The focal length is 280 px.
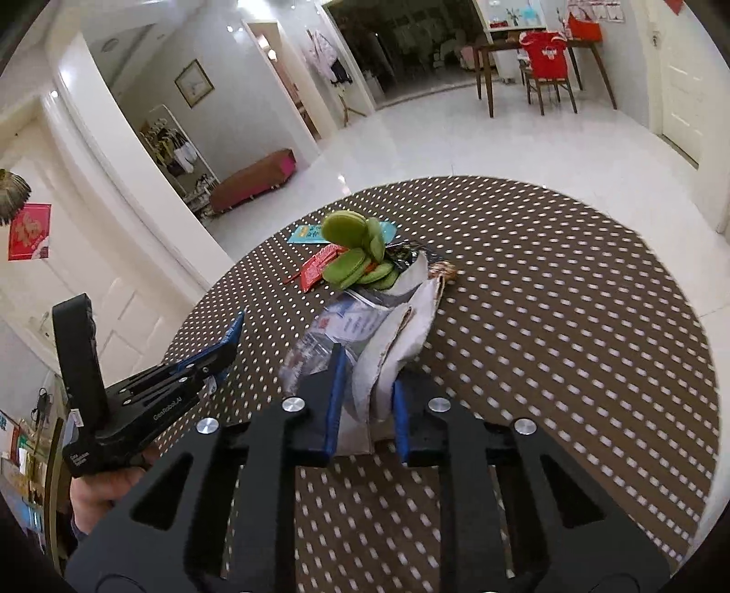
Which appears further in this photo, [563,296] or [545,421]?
[563,296]

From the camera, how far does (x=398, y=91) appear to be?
3911mm

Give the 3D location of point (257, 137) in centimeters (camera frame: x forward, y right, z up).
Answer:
(274.4, -124.4, 165.2)

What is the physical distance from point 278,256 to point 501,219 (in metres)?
0.243

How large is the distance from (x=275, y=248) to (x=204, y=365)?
19.3 cm

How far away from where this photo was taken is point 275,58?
2770 mm

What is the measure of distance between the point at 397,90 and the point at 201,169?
11.125 feet

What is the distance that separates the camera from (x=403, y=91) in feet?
12.678

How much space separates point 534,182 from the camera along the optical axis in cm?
129.0

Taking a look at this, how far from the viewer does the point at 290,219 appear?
2.158 metres

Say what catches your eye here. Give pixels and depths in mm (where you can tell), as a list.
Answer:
- folded newspaper (393, 338): 111 mm
- dark shiny wrapper (404, 253)

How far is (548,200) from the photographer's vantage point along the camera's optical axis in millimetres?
201

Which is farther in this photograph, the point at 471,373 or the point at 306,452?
the point at 471,373

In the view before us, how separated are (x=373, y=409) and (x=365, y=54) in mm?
5262

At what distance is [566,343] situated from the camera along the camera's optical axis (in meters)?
0.128

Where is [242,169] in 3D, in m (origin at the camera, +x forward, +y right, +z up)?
(3.028, -1.510, 1.390)

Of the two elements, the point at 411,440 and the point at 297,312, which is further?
the point at 297,312

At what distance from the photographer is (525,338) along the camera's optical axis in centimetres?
14.3
